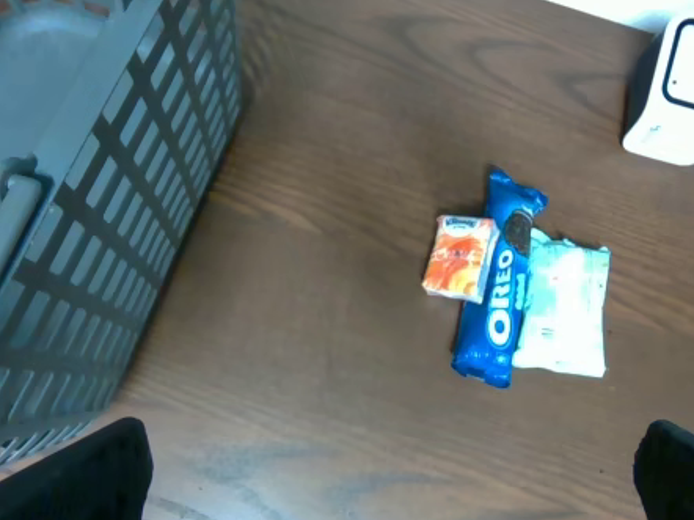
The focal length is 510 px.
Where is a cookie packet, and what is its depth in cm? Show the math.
Position in the image: (454, 280)
Opposite edges: (451, 297), (469, 217)
Span in the image = √((469 - 451)² + (297 - 217)²) = 82 px
Actual span ≈ 7.4 cm
Distance = focal length · actual span / span in the image = 510 · 7.4 / 82 = 46.0 cm
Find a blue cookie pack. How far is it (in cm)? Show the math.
Position in the image: (492, 319)
Opposite edges: (480, 378), (518, 186)
Span in the image = √((518 - 480)² + (378 - 186)²) = 196 px
Actual span ≈ 18.2 cm
Distance = focal length · actual span / span in the image = 510 · 18.2 / 196 = 47.4 cm
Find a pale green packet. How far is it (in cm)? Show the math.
Position in the image: (569, 267)
Opposite edges: (558, 371), (576, 245)
Span in the image = √((576 - 558)² + (371 - 245)²) = 127 px
Actual span ≈ 11.3 cm
Distance = focal length · actual span / span in the image = 510 · 11.3 / 127 = 45.4 cm
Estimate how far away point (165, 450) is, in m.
0.413
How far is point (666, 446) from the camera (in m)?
0.087
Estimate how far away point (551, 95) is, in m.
0.546
